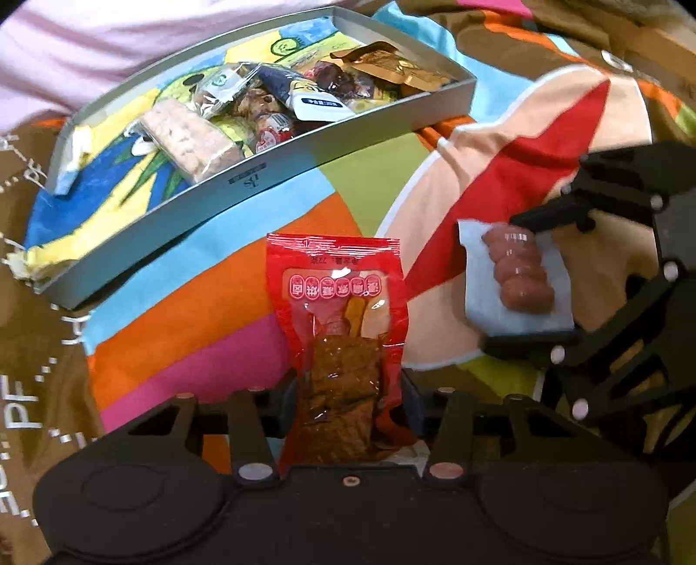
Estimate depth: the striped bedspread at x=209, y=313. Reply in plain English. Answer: The range from the camera to the striped bedspread at x=209, y=313 is 16.4 cm.
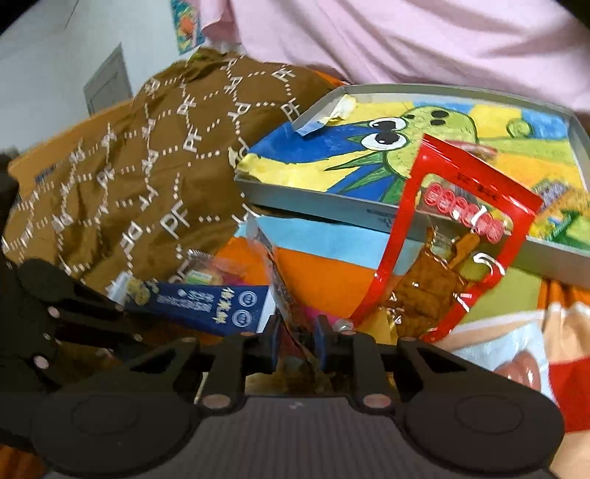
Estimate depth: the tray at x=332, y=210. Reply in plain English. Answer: The range from the camera to the tray at x=332, y=210 is 21.4 cm.
